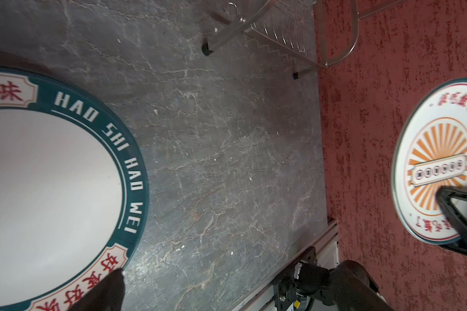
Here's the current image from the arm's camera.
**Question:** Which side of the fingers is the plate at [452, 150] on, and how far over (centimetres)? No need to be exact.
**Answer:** Close to 27 centimetres right.

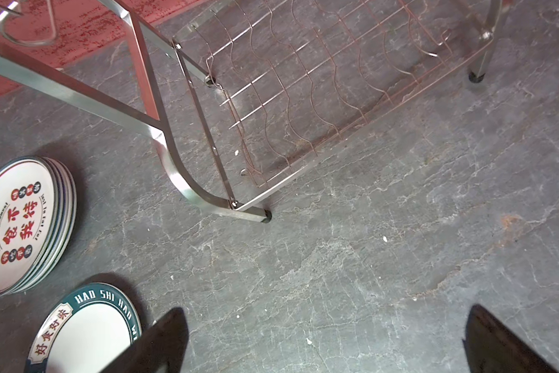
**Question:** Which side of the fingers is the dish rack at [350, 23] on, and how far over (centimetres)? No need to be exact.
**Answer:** Close to 4 centimetres right.

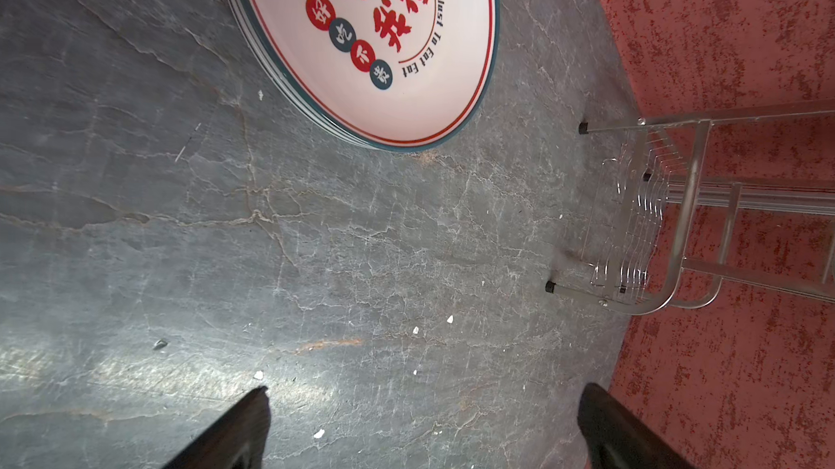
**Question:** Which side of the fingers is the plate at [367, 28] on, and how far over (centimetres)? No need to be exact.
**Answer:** Close to 4 centimetres left.

